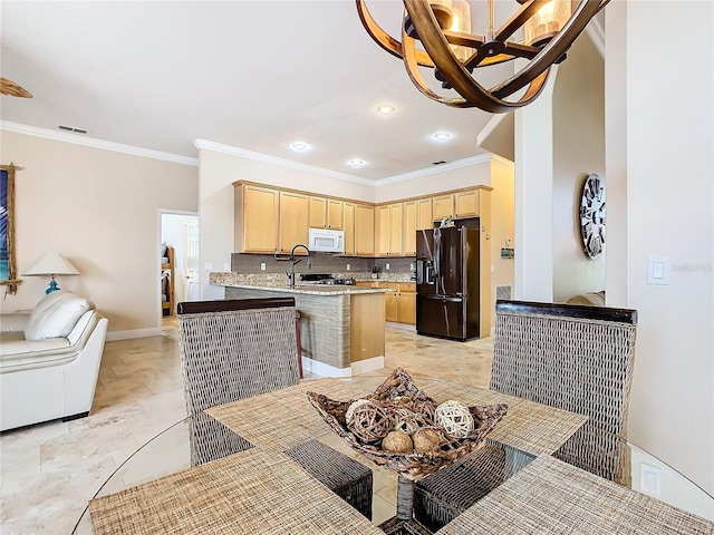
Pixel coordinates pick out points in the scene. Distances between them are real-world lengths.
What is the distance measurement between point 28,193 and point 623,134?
19.7 ft

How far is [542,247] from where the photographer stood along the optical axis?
2324mm

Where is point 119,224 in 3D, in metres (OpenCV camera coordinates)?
(-3.32, -0.60, 5.29)

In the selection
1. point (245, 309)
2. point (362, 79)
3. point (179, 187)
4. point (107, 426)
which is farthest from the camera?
point (179, 187)

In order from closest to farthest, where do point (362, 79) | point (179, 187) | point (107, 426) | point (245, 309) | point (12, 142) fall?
point (245, 309)
point (107, 426)
point (362, 79)
point (12, 142)
point (179, 187)

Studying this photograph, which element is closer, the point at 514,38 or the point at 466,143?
the point at 514,38

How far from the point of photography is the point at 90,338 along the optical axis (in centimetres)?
279

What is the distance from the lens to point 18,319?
386 centimetres

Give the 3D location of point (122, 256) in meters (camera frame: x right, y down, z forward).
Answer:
(-3.31, -0.15, 5.32)

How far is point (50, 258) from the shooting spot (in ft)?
14.9

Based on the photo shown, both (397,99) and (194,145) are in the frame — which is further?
(194,145)

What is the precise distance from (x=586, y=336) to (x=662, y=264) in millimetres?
625

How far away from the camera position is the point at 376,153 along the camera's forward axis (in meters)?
5.51

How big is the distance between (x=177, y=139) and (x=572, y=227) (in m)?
4.78

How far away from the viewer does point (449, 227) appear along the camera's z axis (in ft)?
17.6

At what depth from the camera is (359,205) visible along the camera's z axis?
266 inches

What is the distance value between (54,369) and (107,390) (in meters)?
0.81

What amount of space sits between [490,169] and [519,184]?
356 centimetres

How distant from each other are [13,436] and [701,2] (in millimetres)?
4314

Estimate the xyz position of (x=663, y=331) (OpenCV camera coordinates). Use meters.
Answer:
(1.28, 0.27, 1.58)

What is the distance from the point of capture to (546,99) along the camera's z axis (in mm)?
2338

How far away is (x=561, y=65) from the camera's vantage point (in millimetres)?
2797
